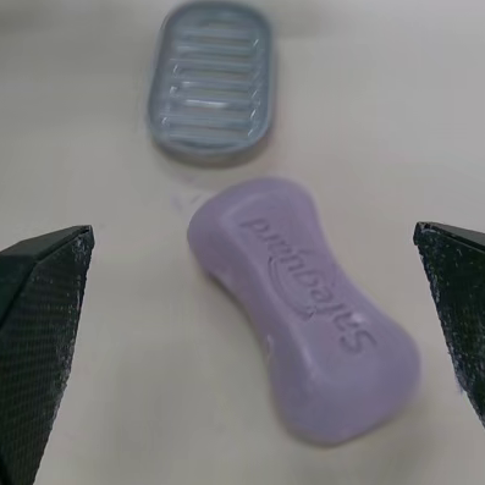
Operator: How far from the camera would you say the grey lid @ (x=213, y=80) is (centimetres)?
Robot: About 22.9 cm.
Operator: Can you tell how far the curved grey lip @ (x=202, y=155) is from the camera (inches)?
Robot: About 7.9 in.
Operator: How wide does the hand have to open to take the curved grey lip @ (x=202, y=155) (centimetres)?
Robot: About 5.9 cm.
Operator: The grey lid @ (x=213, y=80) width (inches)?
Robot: About 2.2 in.
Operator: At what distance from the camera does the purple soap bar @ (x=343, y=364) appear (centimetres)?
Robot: About 14.3 cm.
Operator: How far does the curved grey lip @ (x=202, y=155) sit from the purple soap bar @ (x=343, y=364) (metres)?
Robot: About 0.099 m.
